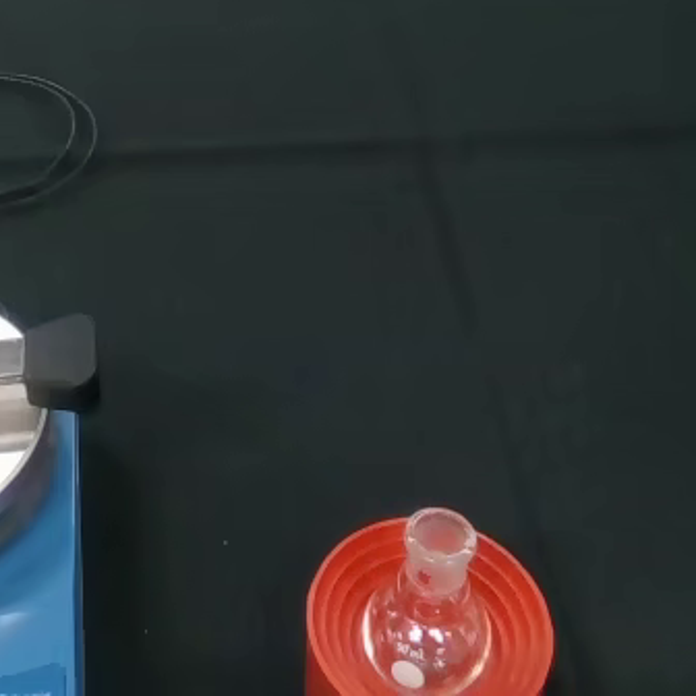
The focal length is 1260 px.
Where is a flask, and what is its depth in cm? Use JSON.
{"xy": [427, 626], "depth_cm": 48.6}
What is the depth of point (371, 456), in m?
0.619
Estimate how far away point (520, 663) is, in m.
0.486
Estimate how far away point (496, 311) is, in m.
0.693
